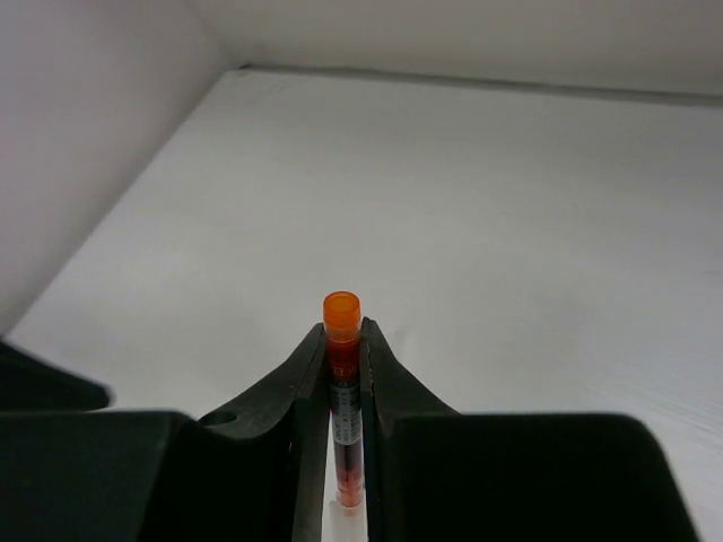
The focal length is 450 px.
Tell me the distance between the camera and the point at column 44, row 324. [millimeters]
691

Based on this photo, what's the distance between the point at column 128, row 378 and the point at column 257, row 329 in millimeters?
192

Calculate the distance from the point at column 44, row 324 to the point at column 293, row 290. [millimeters]
460

From this vantage point, how far off is the point at column 505, row 375 in millimeters?
368

i need the depth for the point at column 257, row 329
[millimeters]
506

Calculate the distance from the point at column 505, row 375 to the point at column 565, row 334. [millimeters]
59

